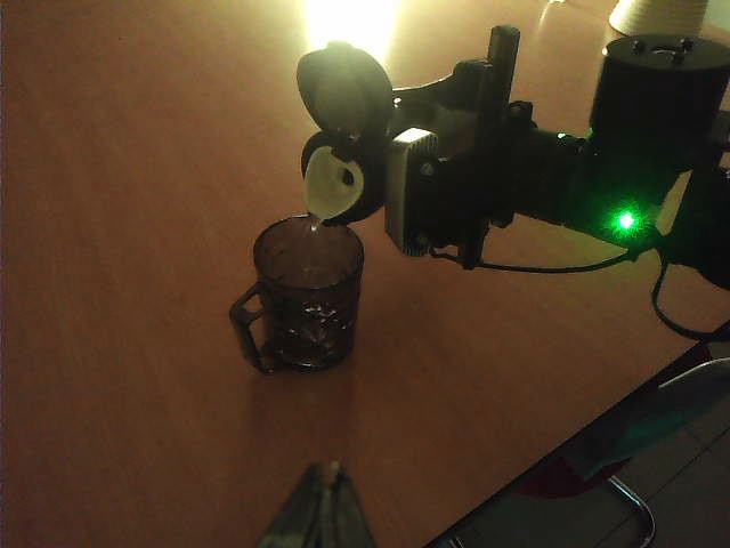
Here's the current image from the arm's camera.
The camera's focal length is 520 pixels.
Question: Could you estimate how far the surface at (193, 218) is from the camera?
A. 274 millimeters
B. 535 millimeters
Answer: B

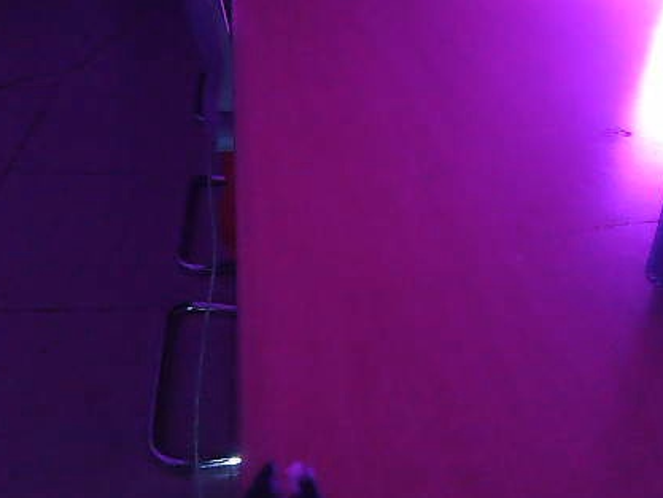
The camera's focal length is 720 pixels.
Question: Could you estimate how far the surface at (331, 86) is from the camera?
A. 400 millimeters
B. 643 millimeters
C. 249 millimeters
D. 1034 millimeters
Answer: B

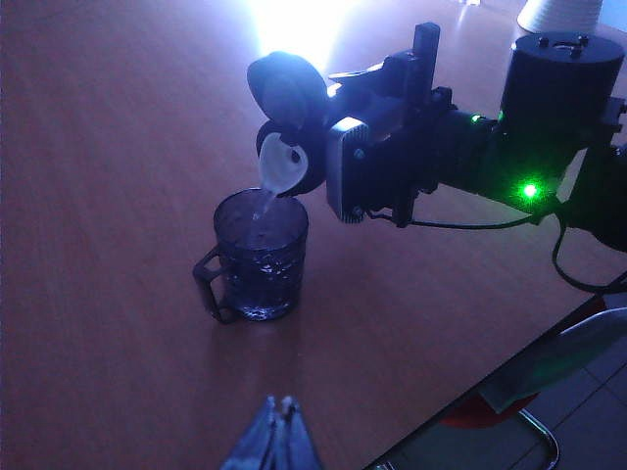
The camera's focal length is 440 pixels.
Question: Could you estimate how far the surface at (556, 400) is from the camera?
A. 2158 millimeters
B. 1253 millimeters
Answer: B

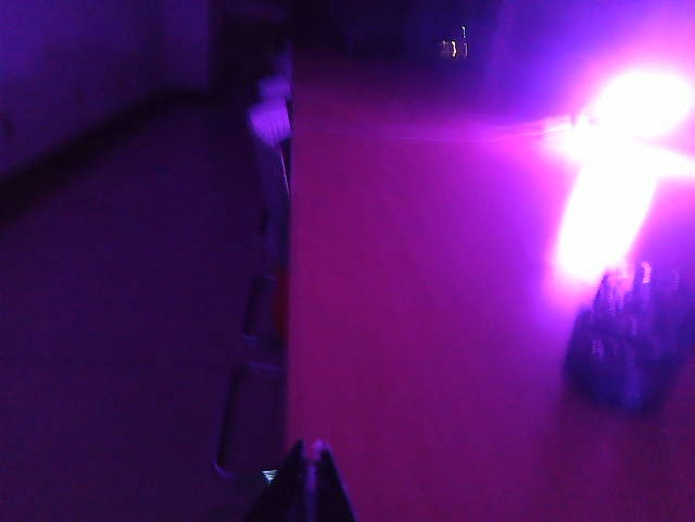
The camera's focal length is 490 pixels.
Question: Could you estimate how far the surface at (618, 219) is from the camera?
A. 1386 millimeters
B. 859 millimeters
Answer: B

